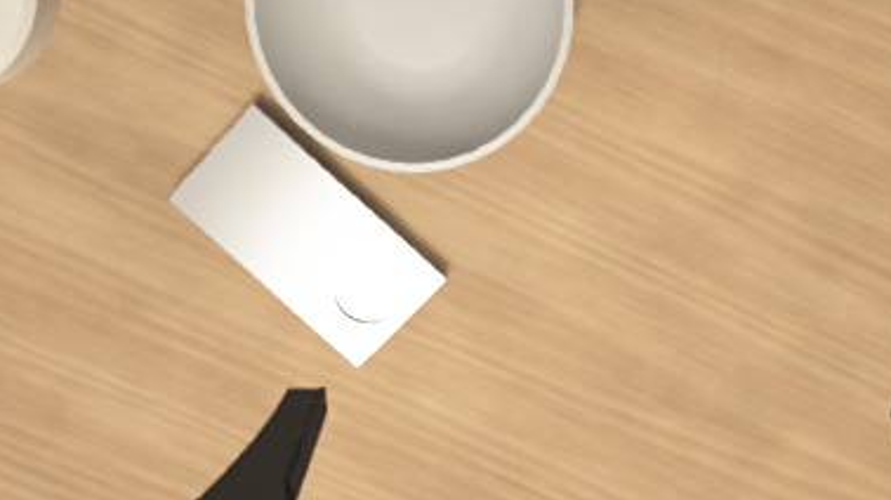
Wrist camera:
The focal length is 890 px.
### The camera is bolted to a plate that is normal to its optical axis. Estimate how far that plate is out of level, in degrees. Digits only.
18

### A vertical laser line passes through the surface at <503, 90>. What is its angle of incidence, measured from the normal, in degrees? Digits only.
50

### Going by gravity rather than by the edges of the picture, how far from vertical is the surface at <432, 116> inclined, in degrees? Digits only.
46

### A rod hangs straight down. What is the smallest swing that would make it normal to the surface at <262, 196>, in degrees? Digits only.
0

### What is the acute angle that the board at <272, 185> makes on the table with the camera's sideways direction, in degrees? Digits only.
43

